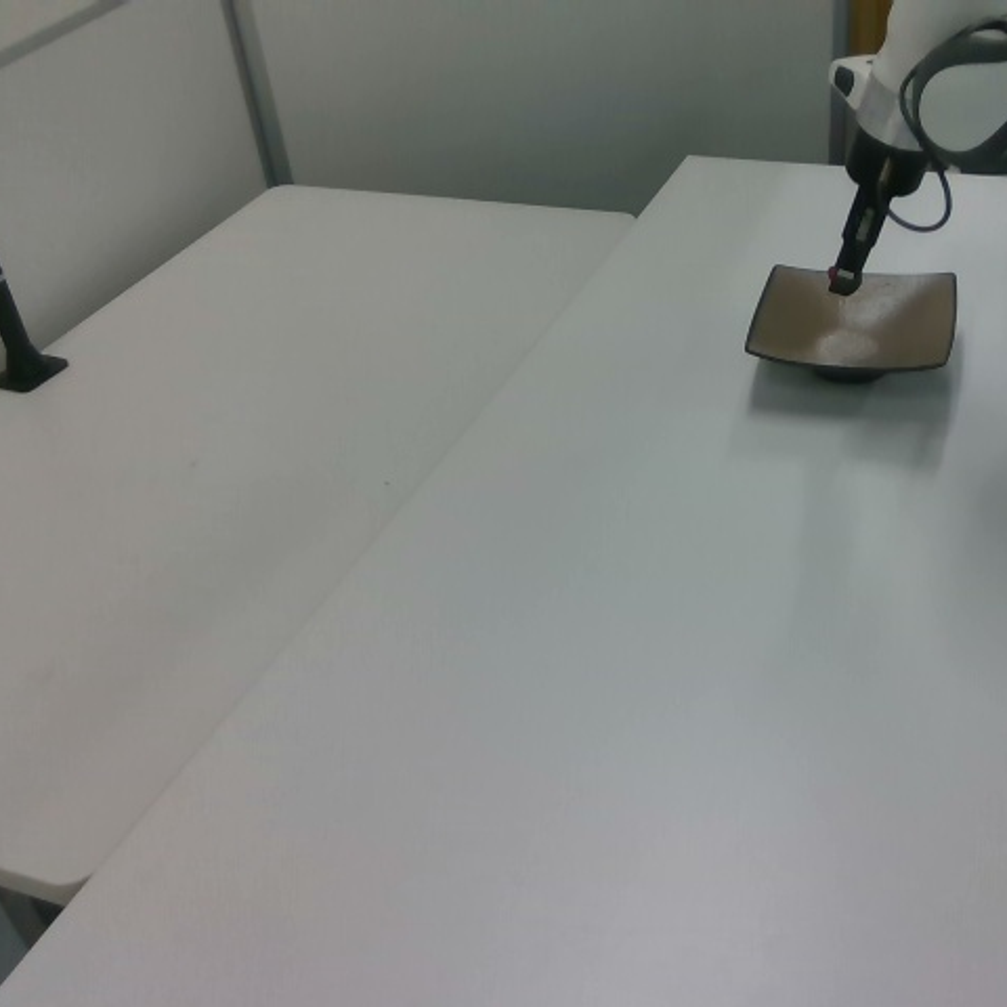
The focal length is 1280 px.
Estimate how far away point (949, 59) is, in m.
1.013
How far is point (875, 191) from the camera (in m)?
1.211
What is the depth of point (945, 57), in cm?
101.7
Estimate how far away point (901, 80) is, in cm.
112.9
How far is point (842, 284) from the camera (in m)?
1.306
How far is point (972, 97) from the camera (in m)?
1.003
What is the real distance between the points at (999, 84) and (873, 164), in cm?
21.2
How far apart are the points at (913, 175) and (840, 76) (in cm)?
11.7
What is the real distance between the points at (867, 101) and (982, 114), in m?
0.184
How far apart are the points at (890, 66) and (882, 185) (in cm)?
11.4
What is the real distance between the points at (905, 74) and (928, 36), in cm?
4.2
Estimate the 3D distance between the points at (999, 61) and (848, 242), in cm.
26.7
